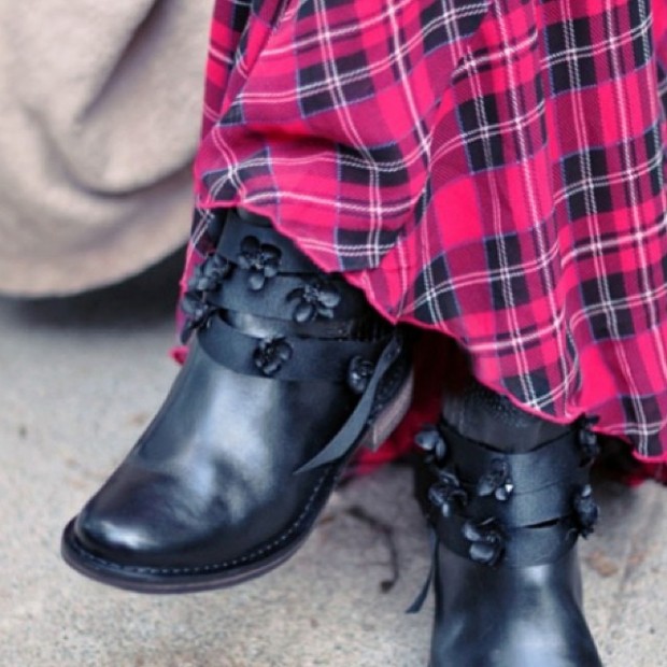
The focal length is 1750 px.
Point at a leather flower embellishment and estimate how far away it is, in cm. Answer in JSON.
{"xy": [314, 300], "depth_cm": 104.6}
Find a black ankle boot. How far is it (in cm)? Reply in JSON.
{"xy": [246, 422], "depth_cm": 105.3}
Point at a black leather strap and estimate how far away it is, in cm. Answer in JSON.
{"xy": [299, 355], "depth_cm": 105.9}
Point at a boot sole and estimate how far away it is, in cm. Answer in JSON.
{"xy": [254, 563], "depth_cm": 105.9}
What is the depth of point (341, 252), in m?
1.023
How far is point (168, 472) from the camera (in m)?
1.051
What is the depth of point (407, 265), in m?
1.054
